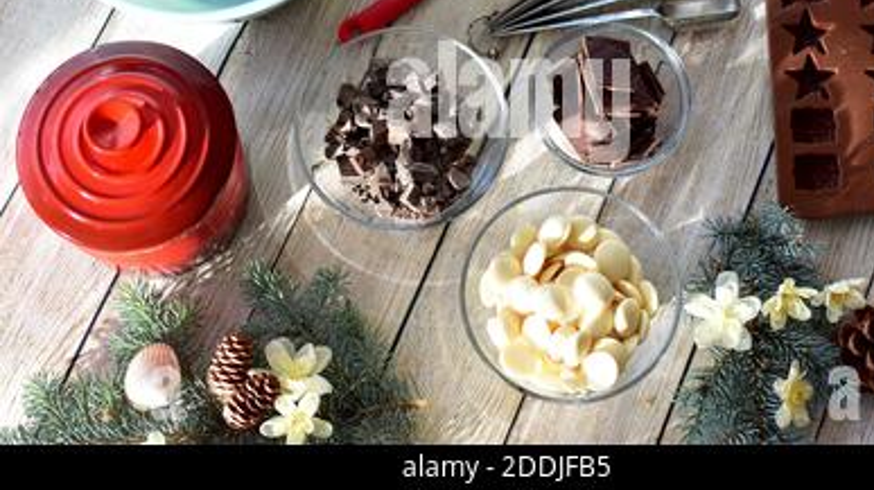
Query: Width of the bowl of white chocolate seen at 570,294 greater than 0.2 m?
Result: No.
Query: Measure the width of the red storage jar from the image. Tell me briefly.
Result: That'd be about 0.13 m.
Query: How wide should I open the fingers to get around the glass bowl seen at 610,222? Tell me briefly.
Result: I'd say 0.14 m.
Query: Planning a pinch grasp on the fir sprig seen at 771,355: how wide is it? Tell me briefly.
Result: It's about 0.10 m across.
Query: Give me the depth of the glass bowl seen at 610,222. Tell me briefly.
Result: Estimated at 1.39 m.
